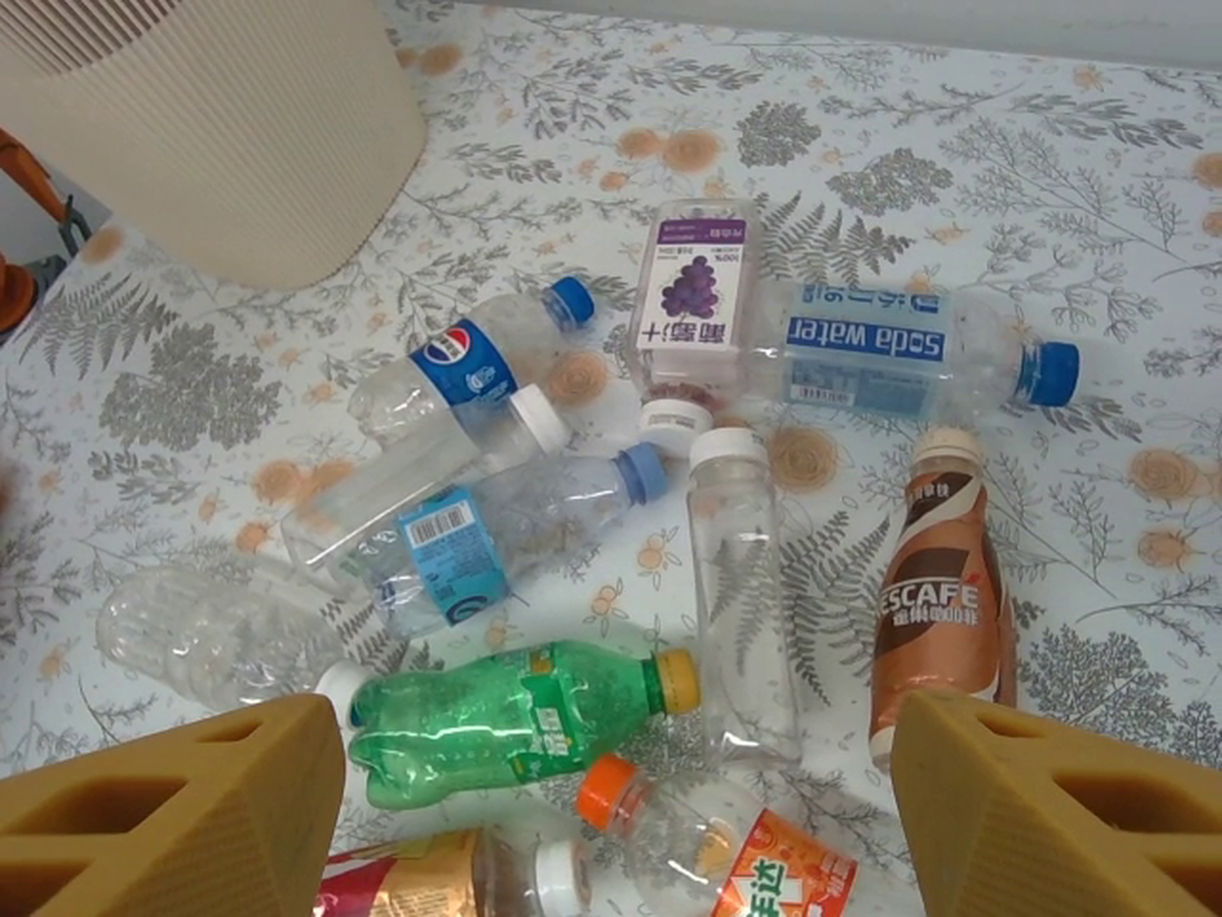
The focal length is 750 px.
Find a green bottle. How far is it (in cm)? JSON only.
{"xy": [516, 717], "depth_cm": 33.3}
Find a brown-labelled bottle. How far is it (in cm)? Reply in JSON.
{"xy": [944, 635], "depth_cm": 30.5}
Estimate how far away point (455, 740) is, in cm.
33.7
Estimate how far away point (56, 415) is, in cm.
56.4
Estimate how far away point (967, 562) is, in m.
0.32
